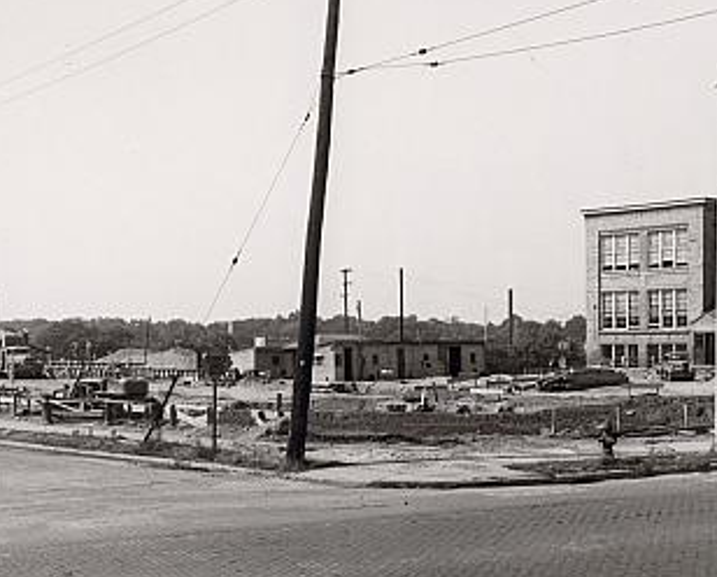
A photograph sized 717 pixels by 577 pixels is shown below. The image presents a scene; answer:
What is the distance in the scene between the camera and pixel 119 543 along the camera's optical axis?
14.6 m

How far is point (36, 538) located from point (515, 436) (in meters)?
20.2

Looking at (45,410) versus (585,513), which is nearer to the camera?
(585,513)

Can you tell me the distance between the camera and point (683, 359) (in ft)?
246

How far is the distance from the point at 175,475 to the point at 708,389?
36.2 metres

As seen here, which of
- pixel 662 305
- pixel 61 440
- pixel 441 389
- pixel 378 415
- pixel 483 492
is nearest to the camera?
pixel 483 492

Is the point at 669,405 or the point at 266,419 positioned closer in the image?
the point at 266,419

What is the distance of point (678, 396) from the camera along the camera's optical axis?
160 feet

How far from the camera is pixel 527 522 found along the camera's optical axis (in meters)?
15.4

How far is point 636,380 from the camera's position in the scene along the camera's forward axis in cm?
6761

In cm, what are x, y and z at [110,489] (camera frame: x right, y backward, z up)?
(-450, -2172, -368)

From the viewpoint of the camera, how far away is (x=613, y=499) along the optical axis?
58.9 ft

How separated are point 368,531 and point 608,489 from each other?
644 centimetres

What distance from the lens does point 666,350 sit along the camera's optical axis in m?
76.3

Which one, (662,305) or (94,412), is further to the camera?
(662,305)

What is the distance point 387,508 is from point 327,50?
11.8 meters

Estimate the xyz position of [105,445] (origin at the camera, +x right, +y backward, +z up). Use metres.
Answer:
(-6.70, -31.80, -4.20)

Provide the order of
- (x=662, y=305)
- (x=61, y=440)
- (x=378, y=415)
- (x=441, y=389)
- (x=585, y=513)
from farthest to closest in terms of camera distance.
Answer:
(x=662, y=305) → (x=441, y=389) → (x=378, y=415) → (x=61, y=440) → (x=585, y=513)

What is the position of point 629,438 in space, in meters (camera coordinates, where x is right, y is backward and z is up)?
(7.39, -31.51, -4.10)

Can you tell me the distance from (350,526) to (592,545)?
3532 mm

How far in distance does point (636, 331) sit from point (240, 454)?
55770 mm

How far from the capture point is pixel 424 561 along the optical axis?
1251 cm

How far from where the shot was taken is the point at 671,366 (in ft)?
223
